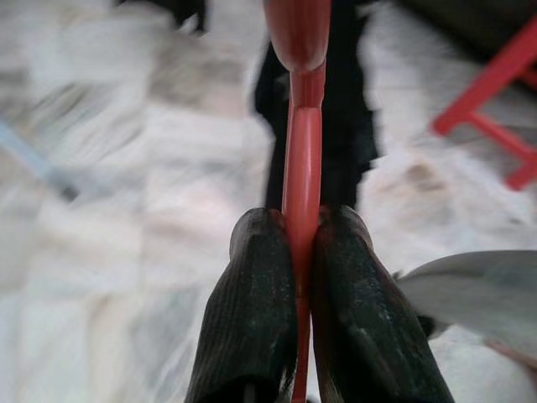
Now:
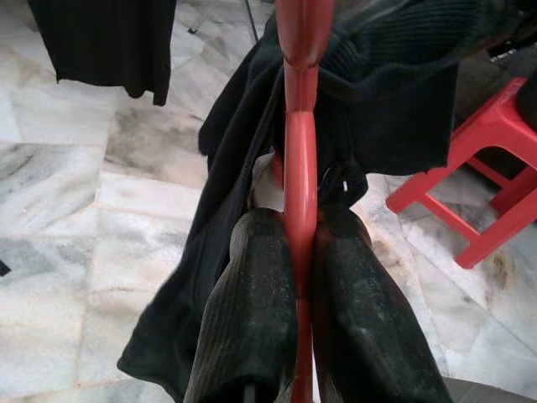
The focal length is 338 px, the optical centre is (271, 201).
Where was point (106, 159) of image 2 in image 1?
[150, 93]
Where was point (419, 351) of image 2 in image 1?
on the gripper
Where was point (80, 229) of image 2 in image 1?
[132, 159]
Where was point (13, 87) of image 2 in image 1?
[59, 30]
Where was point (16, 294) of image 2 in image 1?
[84, 215]
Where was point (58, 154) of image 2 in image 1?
[106, 90]
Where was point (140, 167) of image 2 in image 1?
[181, 101]
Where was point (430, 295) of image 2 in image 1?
[474, 217]
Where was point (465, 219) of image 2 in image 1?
[517, 140]
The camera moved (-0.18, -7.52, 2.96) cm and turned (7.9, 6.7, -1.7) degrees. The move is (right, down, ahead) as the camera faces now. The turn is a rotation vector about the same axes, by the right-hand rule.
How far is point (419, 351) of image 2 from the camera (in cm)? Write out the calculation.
Match in image 1: it moves with the camera, so can't triangulate
Depth: about 5.4 cm
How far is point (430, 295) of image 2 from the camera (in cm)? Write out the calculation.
Match in image 1: (474, 217)
Lens distortion: small
Without the rotation = (474, 217) rotated by (-7.9, -6.7, 1.7) degrees = (425, 267)
Disparity in y = 267 - 295 = -28 px
Pixels from centre = 267 - 201 = 66 px
Depth = (focal length * move down - pixels from centre * move ahead) / disparity = (338 * (-7.52) - 66 * 2.96) / (-28) = (-2541.76 - 195.36) / (-28) = -2737.12 / (-28) = 97.8 cm
